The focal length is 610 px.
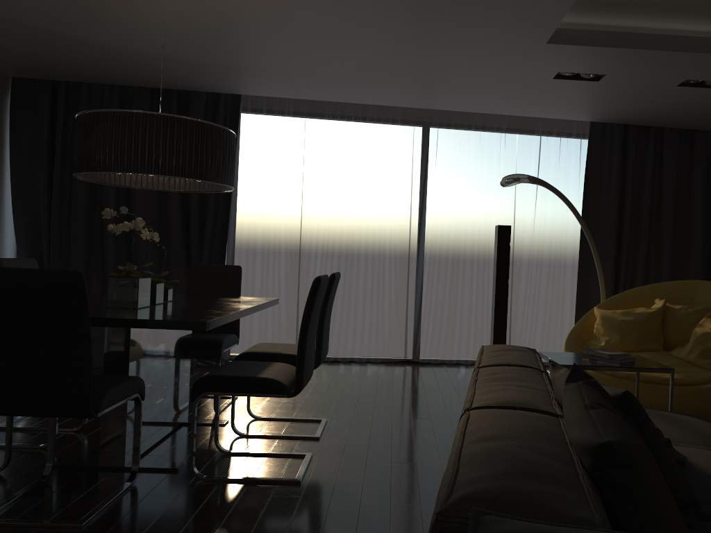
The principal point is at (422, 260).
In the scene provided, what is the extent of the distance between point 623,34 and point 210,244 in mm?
4019

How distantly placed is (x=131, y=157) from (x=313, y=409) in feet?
6.83

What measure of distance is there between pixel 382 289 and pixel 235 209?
1.66 metres

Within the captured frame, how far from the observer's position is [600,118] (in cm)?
585

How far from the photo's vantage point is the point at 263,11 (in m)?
3.64

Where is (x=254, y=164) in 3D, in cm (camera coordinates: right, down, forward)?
(-165, -94, 601)

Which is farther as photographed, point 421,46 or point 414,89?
point 414,89

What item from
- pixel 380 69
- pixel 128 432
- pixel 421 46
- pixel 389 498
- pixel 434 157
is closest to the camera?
pixel 389 498

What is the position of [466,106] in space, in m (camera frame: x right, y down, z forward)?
(0.40, -1.42, 5.63)

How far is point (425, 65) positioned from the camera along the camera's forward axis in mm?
4510

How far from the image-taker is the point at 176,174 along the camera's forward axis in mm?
3013

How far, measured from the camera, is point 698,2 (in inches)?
145

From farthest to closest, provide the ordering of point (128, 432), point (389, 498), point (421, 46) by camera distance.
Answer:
1. point (421, 46)
2. point (128, 432)
3. point (389, 498)

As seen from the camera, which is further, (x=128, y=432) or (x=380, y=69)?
(x=380, y=69)

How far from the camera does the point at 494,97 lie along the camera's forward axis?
529 centimetres

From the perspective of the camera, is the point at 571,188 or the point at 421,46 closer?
the point at 421,46

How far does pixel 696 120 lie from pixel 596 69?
188 cm

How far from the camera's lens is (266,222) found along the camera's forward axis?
606cm

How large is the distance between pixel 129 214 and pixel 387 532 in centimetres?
447

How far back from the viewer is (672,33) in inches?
162

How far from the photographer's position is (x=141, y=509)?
8.12 ft

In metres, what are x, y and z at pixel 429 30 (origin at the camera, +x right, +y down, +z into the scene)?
(0.04, -1.44, 3.83)

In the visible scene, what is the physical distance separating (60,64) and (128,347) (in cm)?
318
